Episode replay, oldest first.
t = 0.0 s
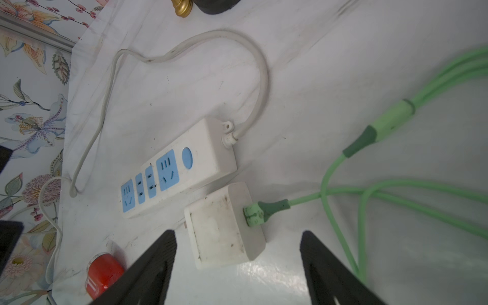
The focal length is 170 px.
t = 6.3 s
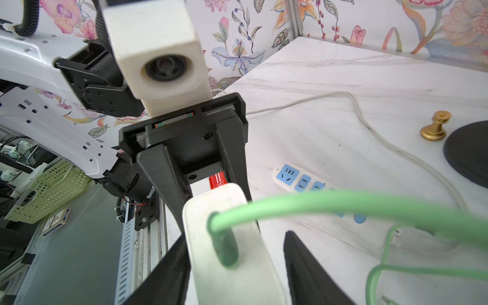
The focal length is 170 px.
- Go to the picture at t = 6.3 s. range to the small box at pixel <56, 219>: 25.3 in.
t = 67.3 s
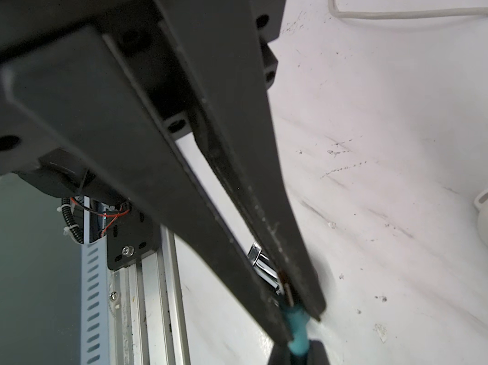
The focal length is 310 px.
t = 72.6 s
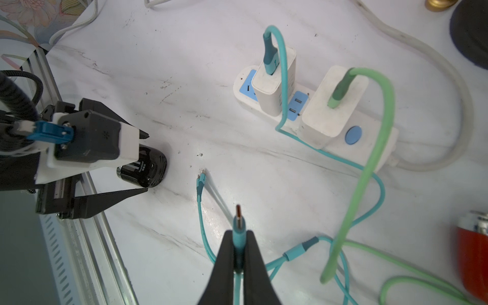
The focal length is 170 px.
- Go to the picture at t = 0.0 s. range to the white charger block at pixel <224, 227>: 5.1 in.
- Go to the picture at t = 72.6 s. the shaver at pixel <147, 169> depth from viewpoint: 9.5 in.
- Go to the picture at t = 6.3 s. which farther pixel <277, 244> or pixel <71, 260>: Pixel <71, 260>.
